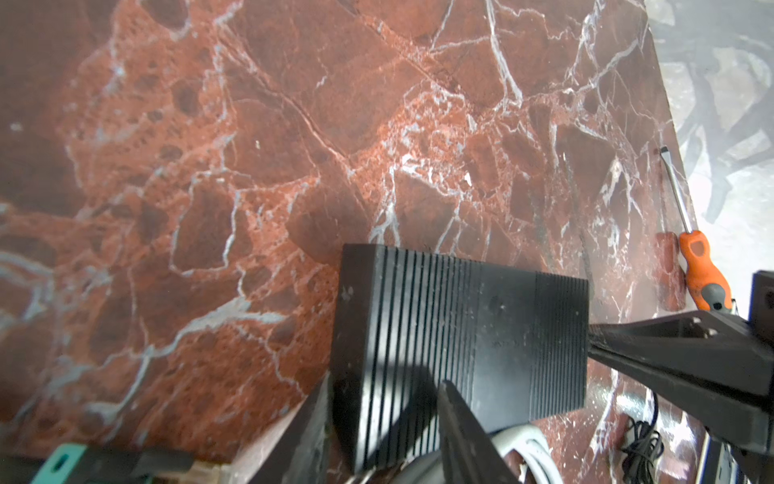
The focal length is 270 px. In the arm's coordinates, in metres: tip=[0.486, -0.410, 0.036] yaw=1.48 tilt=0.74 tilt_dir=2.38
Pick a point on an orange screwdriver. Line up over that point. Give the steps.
Orange screwdriver: at (704, 272)
Spot straight below the gripper: (382, 398)
Offset right in the picture ~ 0.418 m
Offset up in the picture ~ 0.033 m
Picture right, in the arm's axes = (cos(yaw), sin(yaw)) = (cos(1.48), sin(1.48)) = (0.091, 0.996)
Picture up, in the arm's axes = (-sin(yaw), cos(yaw)) = (-0.996, 0.091)
Move = offset right * picture right + offset up * picture up = 0.418 * (0.091, 0.996) + 0.033 * (-0.996, 0.091) = (0.005, 0.419) m
New position = tip + move = (0.486, -0.410) + (0.005, 0.419) = (0.491, 0.009) m
Distance to move = sqrt(0.005**2 + 0.419**2) = 0.419 m
Lined up before moving (within 0.02 m)? 0.419 >= 0.02, so no
